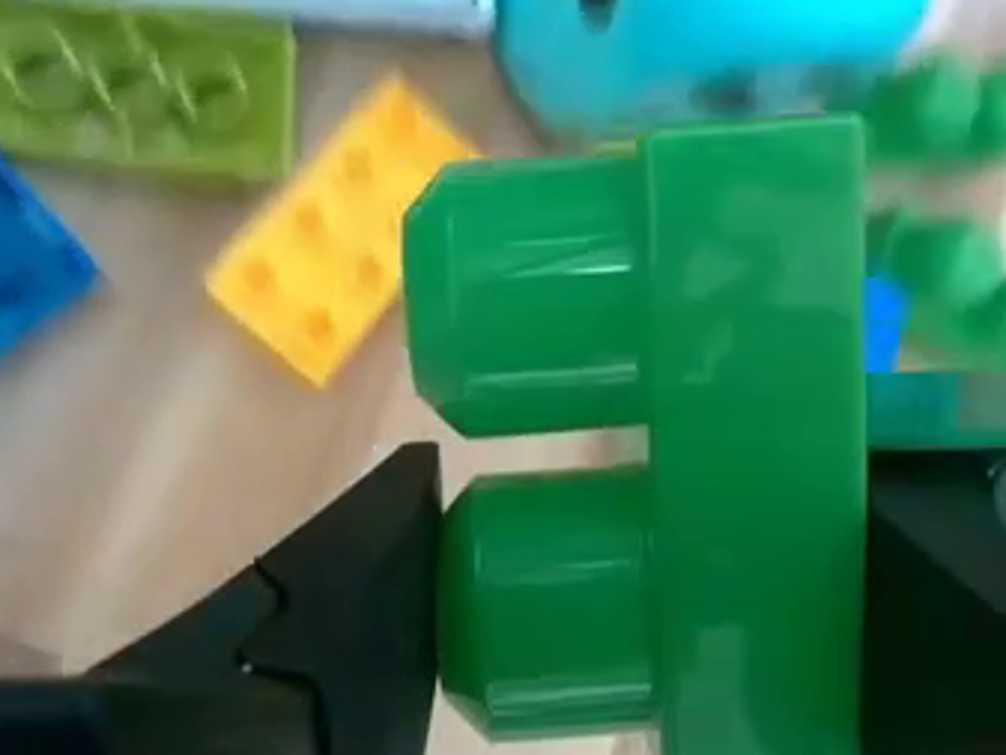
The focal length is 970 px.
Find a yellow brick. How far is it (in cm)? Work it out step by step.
Position in the image: (305, 279)
Edge pixels: (258, 335), (450, 126)
Size in the image = sqrt((450 - 258)^2 + (335 - 126)^2) = 284 px
True size: about 6.4 cm
Depth = focal length * true size / size in the image = 970 * 6.4 / 284 = 21.9 cm
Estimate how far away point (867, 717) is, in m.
0.09
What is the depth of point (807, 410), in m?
0.08
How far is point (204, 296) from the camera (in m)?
0.21
